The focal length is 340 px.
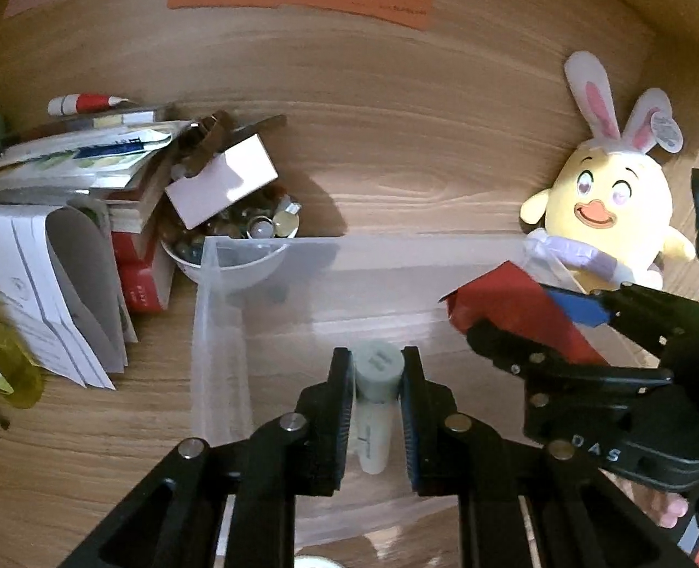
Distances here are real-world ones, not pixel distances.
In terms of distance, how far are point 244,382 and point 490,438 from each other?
16.9 cm

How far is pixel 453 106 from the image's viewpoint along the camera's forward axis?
274 mm

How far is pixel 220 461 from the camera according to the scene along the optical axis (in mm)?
71

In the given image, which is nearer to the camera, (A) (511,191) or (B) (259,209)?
(B) (259,209)

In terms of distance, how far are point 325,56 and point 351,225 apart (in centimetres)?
17.0

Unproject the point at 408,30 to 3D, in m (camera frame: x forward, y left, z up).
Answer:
(0.215, -0.043, 0.208)

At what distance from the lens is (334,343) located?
0.24 meters

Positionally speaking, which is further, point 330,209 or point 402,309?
point 330,209

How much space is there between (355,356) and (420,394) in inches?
1.09

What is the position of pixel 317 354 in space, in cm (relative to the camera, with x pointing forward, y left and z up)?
(23.2, 2.3, -5.0)

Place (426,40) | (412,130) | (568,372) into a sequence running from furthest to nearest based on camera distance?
1. (412,130)
2. (426,40)
3. (568,372)

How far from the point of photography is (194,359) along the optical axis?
128 millimetres

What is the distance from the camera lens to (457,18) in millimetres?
211

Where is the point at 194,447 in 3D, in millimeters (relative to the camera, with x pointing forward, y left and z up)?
(69, 38, -40)

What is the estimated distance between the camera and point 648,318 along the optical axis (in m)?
0.12

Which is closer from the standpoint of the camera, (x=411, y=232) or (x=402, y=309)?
(x=402, y=309)

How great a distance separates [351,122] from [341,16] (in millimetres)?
96

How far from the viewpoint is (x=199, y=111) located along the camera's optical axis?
0.23 metres

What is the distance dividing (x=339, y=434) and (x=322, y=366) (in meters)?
0.15

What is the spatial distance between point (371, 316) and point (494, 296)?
10.8 centimetres

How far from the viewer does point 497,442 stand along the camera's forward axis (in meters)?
0.07

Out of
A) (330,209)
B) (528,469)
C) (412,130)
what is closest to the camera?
(528,469)

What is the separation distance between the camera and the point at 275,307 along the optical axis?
0.23m
